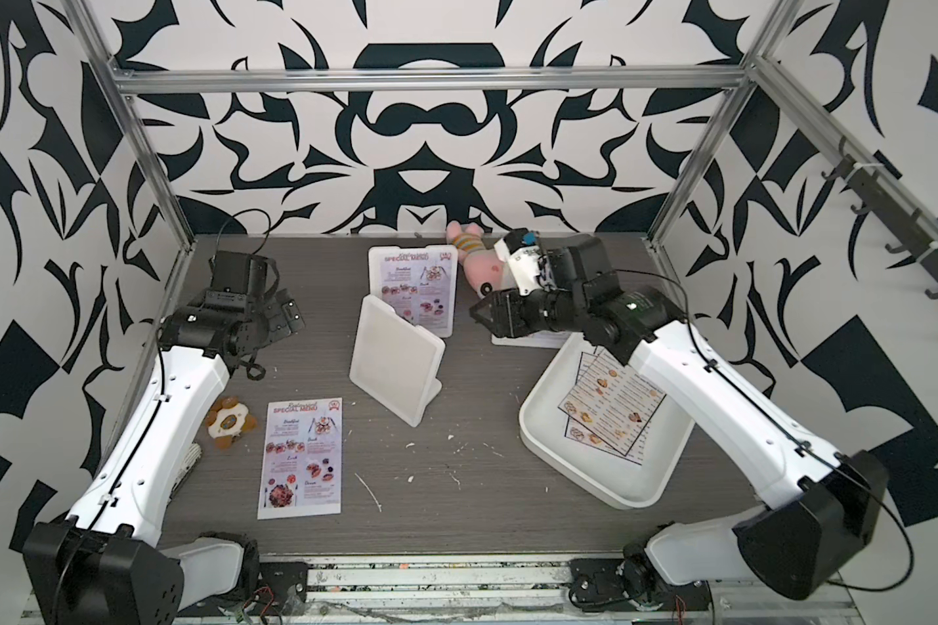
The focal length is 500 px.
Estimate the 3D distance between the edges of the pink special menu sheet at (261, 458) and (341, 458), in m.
0.14
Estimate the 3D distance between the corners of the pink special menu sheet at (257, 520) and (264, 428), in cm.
15.5
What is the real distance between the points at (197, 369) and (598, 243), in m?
0.46
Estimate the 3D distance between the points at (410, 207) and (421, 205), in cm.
2.8
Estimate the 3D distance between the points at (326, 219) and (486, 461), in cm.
68.4
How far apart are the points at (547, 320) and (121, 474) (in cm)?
49.7
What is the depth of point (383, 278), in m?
0.95
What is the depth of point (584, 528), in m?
0.82
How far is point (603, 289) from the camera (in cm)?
58.8
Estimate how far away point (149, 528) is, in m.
0.41
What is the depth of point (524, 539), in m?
0.81
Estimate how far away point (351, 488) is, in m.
0.85
